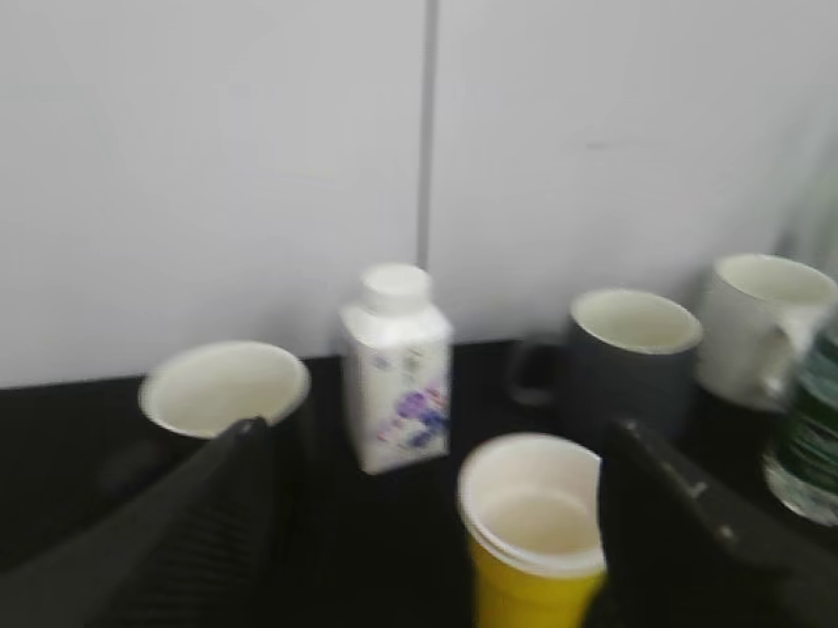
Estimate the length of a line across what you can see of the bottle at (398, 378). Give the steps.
True size ≈ 12.2 cm
Edges: (393, 264), (403, 465)
Size in pixels = √((403 - 393)² + (465 - 264)²) = 201 px
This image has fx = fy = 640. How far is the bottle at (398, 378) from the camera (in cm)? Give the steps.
Distance = focal length · true size / size in pixels = 640 · 12.2 / 201 = 38.8 cm
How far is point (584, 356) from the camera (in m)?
0.393
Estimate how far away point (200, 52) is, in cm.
39.3
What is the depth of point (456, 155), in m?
0.464
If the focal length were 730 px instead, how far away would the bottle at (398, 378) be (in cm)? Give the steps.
Distance = focal length · true size / size in pixels = 730 · 12.2 / 201 = 44.3 cm
